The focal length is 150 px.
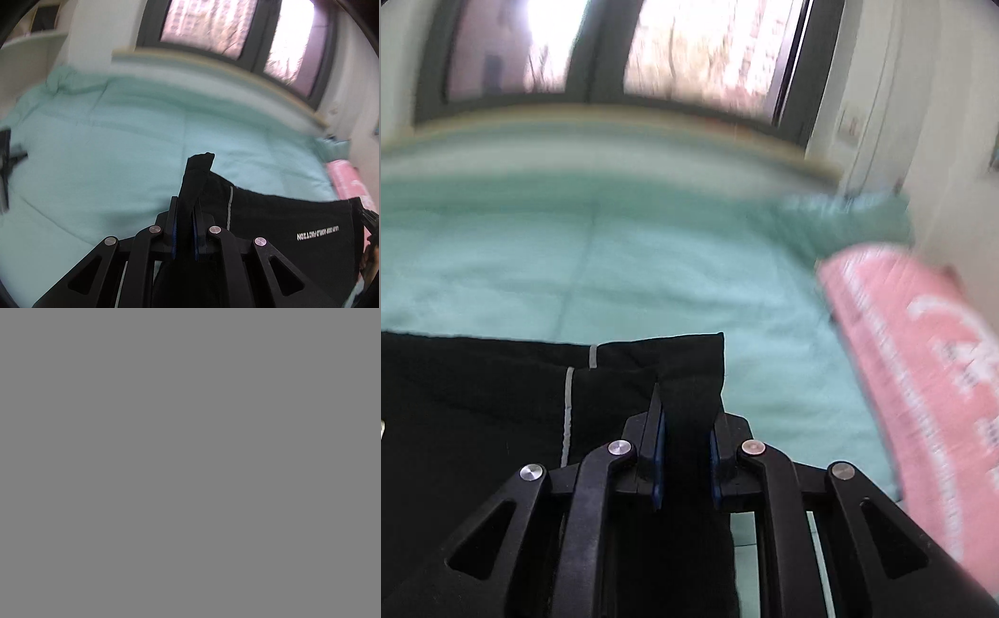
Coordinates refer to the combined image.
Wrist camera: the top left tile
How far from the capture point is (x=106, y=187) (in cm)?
22.4

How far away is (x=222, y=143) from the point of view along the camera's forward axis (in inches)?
16.60

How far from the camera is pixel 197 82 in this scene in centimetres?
56.8

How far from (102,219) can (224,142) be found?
0.376 metres

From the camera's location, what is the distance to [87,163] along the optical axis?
24.4 cm

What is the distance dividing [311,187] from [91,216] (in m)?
0.659

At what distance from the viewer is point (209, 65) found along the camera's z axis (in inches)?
20.54

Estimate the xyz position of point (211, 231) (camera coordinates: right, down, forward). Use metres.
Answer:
(0.013, 0.037, 0.071)

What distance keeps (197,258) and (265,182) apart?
0.362 meters

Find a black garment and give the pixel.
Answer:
(272,220)

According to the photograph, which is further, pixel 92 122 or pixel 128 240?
pixel 92 122

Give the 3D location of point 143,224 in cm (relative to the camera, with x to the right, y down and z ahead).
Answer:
(-6.8, 9.5, 20.2)

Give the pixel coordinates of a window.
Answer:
[213,26]

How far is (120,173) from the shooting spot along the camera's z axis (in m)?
0.253

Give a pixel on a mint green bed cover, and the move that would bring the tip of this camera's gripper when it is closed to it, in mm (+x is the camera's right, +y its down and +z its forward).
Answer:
(106, 147), offset (-178, -66, 156)

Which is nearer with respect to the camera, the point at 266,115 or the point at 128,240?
the point at 128,240

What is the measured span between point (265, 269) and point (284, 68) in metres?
0.971

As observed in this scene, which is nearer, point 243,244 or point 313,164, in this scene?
point 243,244

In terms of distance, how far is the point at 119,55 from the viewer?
0.466 m

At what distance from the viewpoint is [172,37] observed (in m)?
0.521
